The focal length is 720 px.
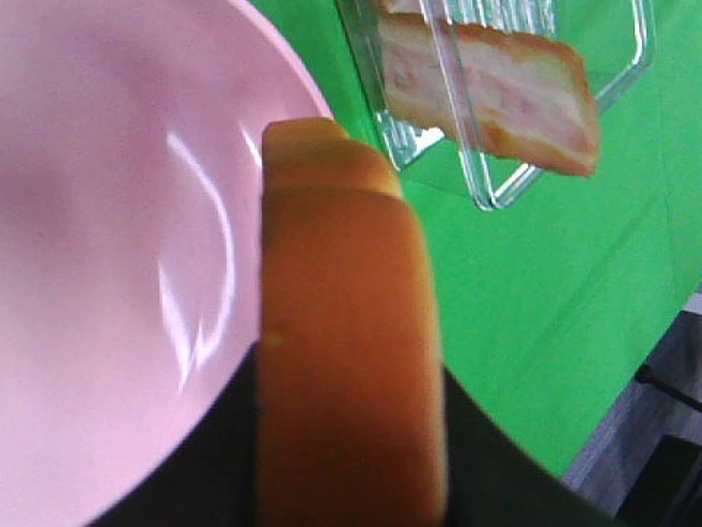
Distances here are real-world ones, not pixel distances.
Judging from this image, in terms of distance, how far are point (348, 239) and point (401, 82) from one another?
0.613 feet

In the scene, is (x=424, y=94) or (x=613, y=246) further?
(x=613, y=246)

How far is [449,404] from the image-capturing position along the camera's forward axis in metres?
0.096

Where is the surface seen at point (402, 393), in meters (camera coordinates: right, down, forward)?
(0.005, 0.013, 0.072)

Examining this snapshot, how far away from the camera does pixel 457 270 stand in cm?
32.9

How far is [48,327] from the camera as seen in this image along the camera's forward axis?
0.189m

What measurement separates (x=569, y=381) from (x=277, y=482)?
15.12 inches

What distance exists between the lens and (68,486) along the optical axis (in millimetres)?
202

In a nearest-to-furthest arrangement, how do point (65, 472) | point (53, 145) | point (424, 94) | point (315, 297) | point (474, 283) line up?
point (315, 297), point (53, 145), point (65, 472), point (424, 94), point (474, 283)

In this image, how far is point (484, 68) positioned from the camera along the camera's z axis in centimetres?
21.7

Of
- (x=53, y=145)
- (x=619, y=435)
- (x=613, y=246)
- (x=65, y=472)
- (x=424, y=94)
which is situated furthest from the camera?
(x=619, y=435)

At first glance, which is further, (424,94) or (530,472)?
(424,94)

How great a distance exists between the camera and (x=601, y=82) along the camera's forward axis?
30.7 cm

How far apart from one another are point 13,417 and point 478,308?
217 millimetres

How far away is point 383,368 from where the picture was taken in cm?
7.2

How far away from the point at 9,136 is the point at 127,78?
0.108 ft

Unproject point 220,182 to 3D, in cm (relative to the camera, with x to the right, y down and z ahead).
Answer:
(-3.8, -2.4, 20.7)

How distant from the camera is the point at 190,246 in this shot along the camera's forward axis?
20.9cm

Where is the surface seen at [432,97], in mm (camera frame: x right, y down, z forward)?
(28, -56, 241)

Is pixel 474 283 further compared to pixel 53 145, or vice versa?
pixel 474 283

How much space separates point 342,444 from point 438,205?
0.816 feet

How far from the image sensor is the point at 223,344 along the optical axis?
22.0 centimetres

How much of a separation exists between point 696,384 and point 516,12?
2918 millimetres
